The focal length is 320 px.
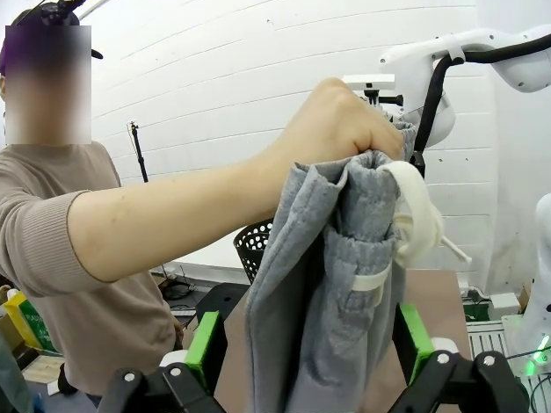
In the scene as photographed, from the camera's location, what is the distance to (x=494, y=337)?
0.664 meters

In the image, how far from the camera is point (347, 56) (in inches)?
61.71

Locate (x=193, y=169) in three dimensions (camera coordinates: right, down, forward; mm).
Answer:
(-551, -253, 2088)

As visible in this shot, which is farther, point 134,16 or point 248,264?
point 134,16

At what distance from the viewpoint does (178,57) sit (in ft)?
6.144

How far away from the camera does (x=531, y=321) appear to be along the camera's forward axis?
55.1cm

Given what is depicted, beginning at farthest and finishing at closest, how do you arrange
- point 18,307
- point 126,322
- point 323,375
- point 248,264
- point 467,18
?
point 18,307, point 467,18, point 248,264, point 126,322, point 323,375

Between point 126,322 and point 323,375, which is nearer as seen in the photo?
point 323,375

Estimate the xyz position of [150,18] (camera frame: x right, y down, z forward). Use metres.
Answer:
(-0.866, -1.317, 1.824)

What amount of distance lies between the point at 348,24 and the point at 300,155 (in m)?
1.642

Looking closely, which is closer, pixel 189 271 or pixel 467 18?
pixel 467 18

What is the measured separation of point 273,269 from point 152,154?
2.279 meters

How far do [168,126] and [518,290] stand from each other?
256.4 cm

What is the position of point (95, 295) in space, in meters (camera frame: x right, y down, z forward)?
(-0.337, 0.166, 0.512)

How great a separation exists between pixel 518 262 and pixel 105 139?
3.093m

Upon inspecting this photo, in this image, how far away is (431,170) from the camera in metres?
1.591

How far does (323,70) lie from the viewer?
1630mm

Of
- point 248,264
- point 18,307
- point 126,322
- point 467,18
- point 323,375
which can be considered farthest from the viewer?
point 18,307

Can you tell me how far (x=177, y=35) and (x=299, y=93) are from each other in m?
0.924

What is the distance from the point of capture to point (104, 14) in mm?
1898

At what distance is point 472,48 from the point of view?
0.409 meters

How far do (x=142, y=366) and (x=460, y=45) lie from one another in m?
0.866

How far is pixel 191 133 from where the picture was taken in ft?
6.607
